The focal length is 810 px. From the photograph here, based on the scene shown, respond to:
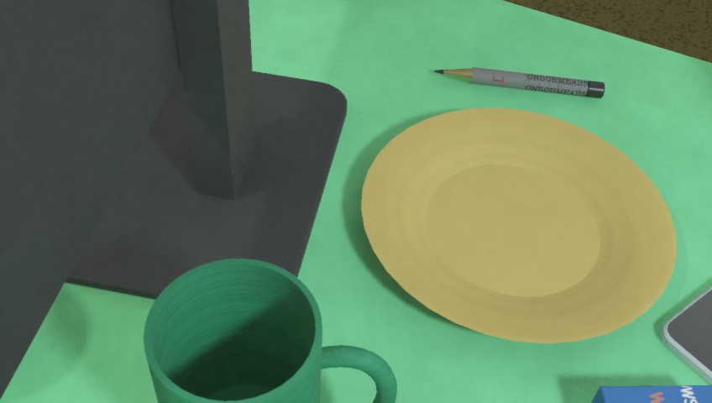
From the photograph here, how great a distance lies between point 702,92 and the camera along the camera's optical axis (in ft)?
2.150

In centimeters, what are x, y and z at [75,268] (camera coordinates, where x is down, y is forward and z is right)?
(4.1, 49.0, -17.0)

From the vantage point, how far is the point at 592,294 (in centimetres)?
49.8

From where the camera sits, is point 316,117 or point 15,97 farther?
point 316,117

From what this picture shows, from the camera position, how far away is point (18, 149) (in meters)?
0.300

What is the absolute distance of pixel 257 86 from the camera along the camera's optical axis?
2.019 feet

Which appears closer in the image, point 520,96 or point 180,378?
point 180,378

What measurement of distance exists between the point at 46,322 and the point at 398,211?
0.228 m

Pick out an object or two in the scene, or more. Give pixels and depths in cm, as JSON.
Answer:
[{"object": "monitor", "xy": [97, 122], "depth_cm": 36.5}, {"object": "plate", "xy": [519, 225], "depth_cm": 54.1}, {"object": "marker", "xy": [528, 81], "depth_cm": 63.6}]

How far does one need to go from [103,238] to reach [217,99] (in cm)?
11.9

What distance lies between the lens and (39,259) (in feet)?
1.088

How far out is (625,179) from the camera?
0.559 meters

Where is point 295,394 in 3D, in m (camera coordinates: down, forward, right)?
(0.081, 0.337, -0.025)

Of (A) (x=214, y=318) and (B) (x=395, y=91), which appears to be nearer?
(A) (x=214, y=318)

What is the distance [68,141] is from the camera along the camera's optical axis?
339 millimetres

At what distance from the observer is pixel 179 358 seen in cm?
39.4

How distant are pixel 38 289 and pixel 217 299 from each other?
8.4 cm

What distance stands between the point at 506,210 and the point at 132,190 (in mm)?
252
